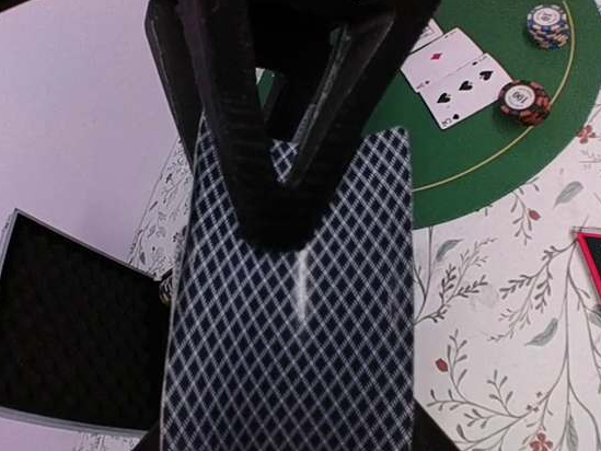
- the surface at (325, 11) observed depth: 8 cm
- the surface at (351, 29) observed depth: 9 cm
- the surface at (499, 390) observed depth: 22 cm
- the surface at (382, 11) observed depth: 8 cm
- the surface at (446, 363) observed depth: 25 cm
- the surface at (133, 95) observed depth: 60 cm
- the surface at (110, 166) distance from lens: 58 cm
